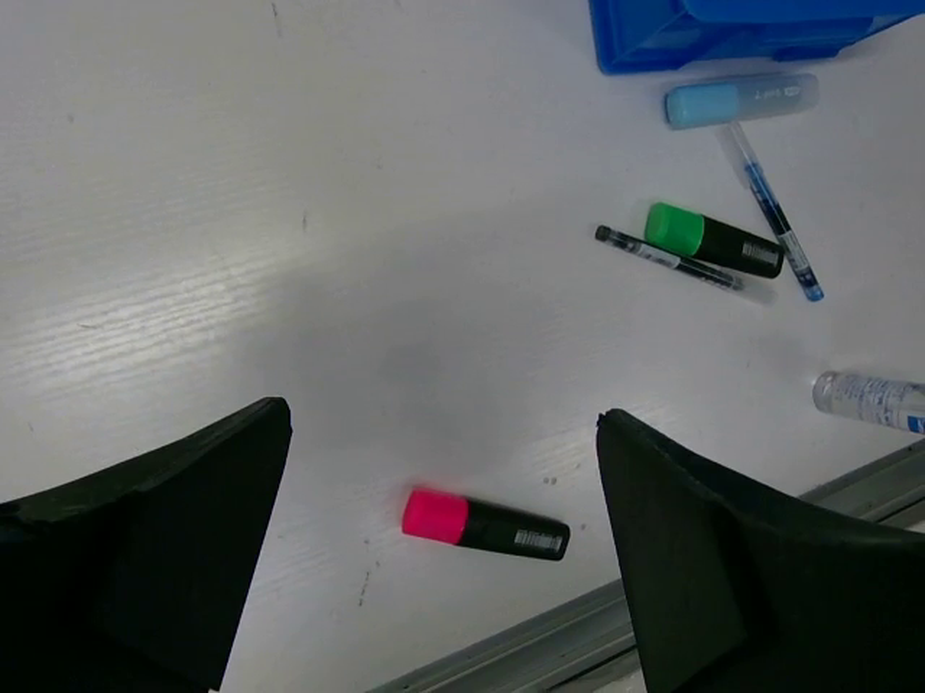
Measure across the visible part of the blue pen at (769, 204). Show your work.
Real span ≈ 13.9 cm
Opposite edges: (730, 125), (817, 301)
Apparent span = √((817 - 730)² + (301 - 125)²) = 196 px
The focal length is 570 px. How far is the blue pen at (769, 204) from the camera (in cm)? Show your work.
Distance from the camera = focal length × real span / apparent span = 570 × 13.9 / 196 = 40.4 cm
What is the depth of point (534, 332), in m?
0.346
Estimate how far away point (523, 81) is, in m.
0.331
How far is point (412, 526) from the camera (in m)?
0.320
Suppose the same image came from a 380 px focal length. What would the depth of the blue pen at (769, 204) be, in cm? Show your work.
Distance from the camera = focal length × real span / apparent span = 380 × 13.9 / 196 = 26.9 cm
